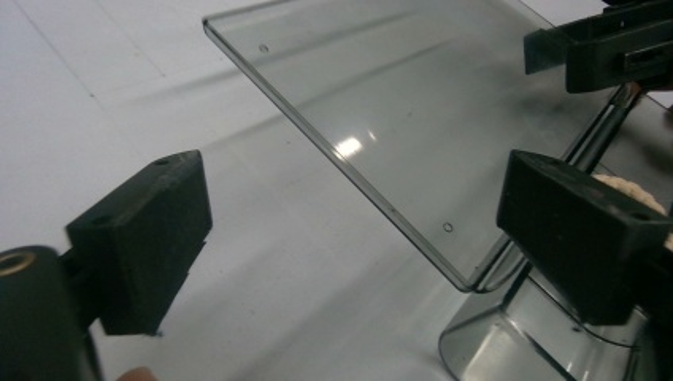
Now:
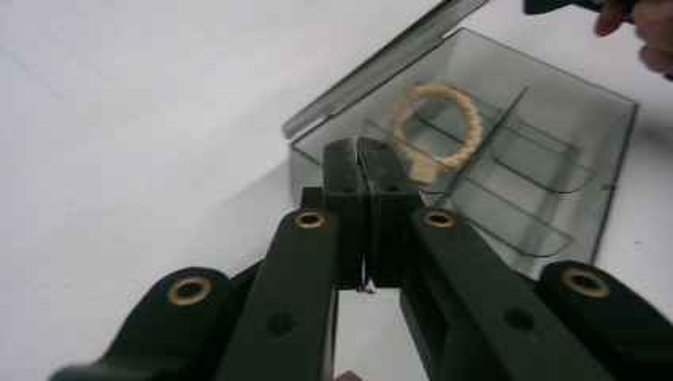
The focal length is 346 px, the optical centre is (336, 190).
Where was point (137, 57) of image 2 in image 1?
[201, 44]
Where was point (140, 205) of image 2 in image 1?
[211, 321]
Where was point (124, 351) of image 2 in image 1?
on the gripper
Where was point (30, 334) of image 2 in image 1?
out of view
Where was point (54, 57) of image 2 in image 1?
[86, 25]
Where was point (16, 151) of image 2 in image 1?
[21, 190]
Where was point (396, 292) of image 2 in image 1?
out of view
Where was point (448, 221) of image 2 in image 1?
on the gripper
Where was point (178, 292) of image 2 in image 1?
on the gripper
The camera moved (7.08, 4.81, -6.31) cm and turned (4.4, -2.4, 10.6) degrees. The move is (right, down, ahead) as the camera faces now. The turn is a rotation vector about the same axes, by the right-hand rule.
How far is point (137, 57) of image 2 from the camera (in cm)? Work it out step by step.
Same point in image 1: (201, 44)
Lens distortion: small
Corrected for the turn = (201, 44) rotated by (-4.4, 2.4, -10.6) degrees = (200, 101)
Disparity in x = 200 - 137 = 63 px
Pixels from centre = 200 - 336 = -136 px
Depth = (focal length · move right - pixels from centre · move ahead) / disparity = (346 · 7.08 - (-136) · (-6.31)) / 63 = (2449.68 - 858.16) / 63 = 1591.52 / 63 = 25.3 cm
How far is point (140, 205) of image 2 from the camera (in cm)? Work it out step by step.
Same point in image 1: (211, 321)
Lens distortion: small
Corrected for the turn = (211, 321) rotated by (-4.4, 2.4, -10.6) degrees = (252, 371)
Disparity in y = 371 - 205 = 166 px
Pixels from centre = 371 - 190 = 181 px
Depth = (focal length · move down - pixels from centre · move ahead) / disparity = (346 · 4.81 - 181 · (-6.31)) / 166 = (1664.26 - (-1142.11)) / 166 = 2806.37 / 166 = 16.9 cm
